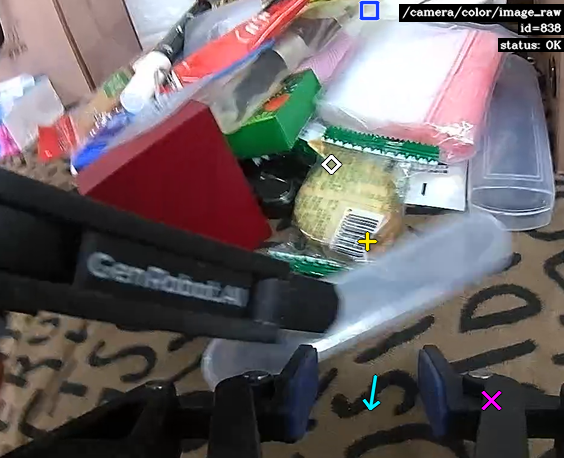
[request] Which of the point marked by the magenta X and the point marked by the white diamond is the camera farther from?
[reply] the point marked by the white diamond
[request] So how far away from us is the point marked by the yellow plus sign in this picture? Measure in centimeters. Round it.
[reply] 19 cm
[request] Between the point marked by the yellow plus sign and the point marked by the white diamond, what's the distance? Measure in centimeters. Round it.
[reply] 5 cm
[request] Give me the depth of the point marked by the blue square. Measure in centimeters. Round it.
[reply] 27 cm
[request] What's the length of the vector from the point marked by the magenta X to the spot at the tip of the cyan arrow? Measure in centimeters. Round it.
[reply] 8 cm
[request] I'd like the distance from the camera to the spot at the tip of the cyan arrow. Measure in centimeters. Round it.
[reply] 15 cm
